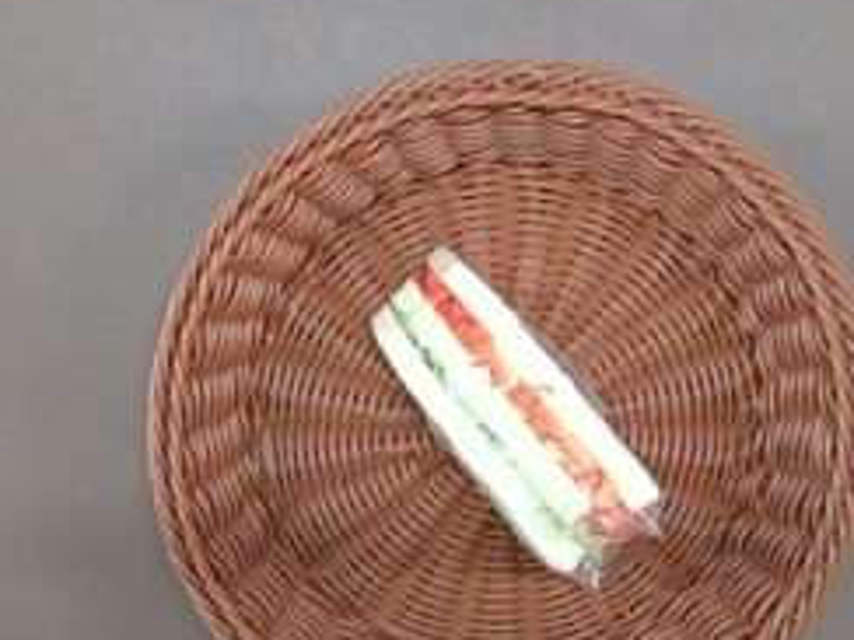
Query: If a slot were just wide enough for the basket located at (309, 543) to pass through, could the sandwich pass through it too?
(A) yes
(B) no
Result: A
Query: If the sandwich were laid flat and centered on top of the basket located at (309, 543), would it overhang the edges?
(A) no
(B) yes
Result: A
